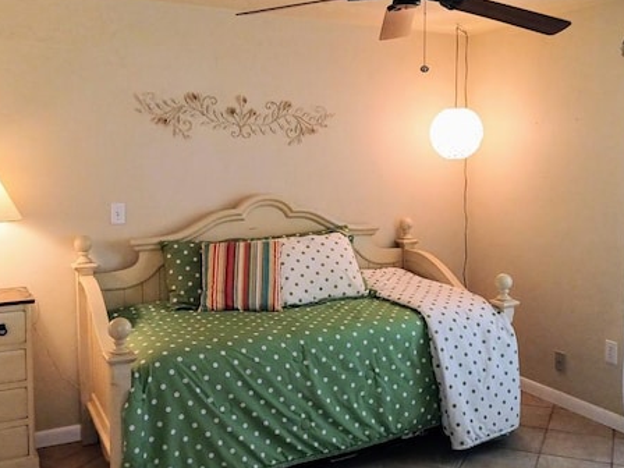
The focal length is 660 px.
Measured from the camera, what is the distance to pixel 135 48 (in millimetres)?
3380

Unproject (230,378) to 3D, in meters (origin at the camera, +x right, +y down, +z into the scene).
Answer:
(-0.32, 0.57, 2.67)

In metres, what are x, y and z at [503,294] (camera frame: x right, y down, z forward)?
(0.97, 0.31, 3.30)

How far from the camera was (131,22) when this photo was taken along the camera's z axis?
11.0 feet

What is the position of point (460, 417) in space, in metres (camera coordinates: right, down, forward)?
(0.69, 0.85, 3.06)

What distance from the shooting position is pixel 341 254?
354 cm

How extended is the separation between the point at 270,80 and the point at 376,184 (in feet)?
3.04

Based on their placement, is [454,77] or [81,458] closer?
[81,458]

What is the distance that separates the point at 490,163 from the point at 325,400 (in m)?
2.04

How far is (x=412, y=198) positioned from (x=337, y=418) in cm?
175

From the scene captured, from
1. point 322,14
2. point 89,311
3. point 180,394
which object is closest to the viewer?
point 180,394

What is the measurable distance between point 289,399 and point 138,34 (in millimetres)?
1976

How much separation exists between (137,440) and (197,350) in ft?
1.27

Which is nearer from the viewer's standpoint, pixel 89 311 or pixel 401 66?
pixel 89 311

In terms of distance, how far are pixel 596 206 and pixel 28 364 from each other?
2878 mm

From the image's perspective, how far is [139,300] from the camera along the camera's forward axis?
136 inches

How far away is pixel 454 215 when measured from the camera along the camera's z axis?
434 cm

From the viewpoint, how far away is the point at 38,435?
337cm

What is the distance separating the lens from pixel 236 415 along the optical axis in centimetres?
269

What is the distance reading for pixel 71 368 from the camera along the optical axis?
3431mm

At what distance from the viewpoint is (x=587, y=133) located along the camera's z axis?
11.3 feet

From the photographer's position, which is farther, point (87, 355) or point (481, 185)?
point (481, 185)

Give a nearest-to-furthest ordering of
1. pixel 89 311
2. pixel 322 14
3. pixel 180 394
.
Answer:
pixel 180 394 < pixel 89 311 < pixel 322 14
